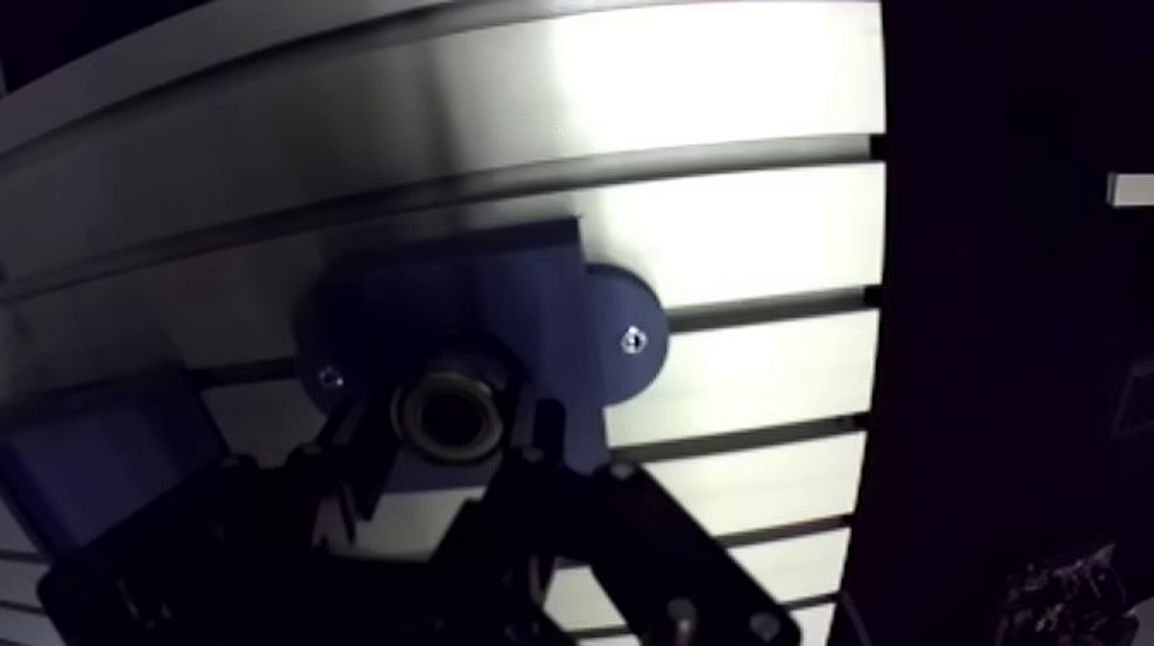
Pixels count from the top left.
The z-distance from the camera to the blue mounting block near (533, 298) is 17.4 cm.
